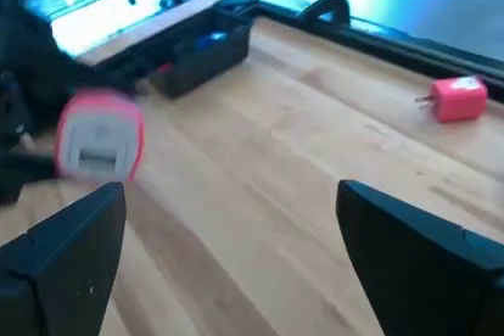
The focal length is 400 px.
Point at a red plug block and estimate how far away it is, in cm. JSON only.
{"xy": [457, 98], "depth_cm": 37.0}
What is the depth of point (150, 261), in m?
0.346
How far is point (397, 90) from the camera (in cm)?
44.1
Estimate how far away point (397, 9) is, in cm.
220.8
